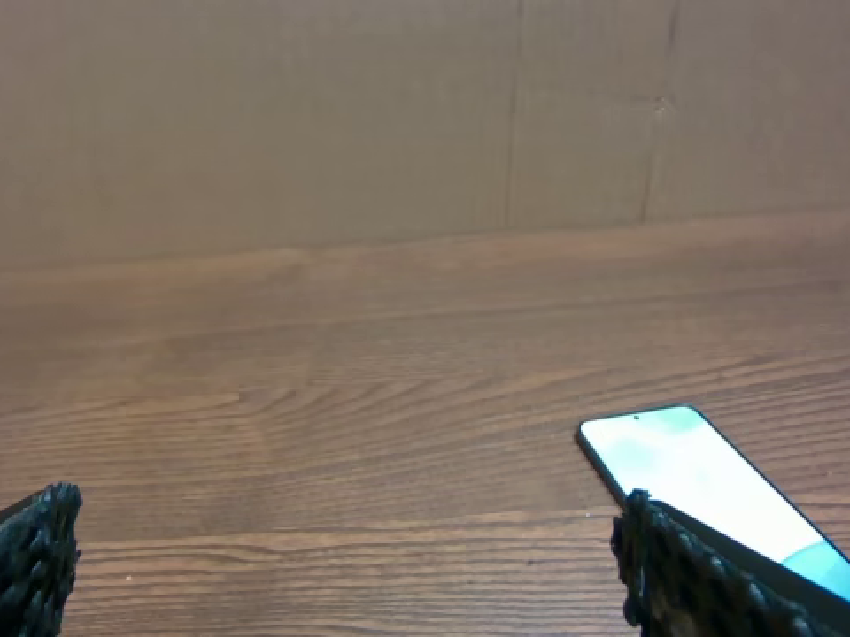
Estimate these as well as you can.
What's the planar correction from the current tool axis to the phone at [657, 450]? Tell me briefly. It's 17.0 centimetres to the right and 13.4 centimetres down.
